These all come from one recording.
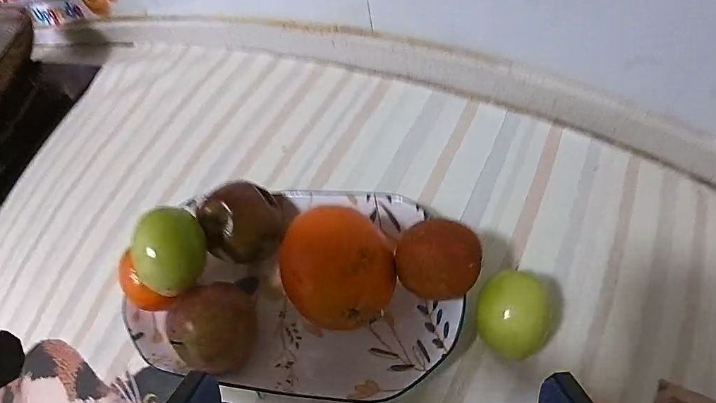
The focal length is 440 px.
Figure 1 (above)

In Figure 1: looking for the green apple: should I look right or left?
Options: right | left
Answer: left
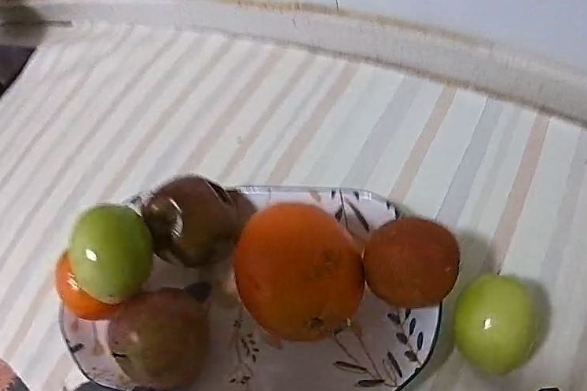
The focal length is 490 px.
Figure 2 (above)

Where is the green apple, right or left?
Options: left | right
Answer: left
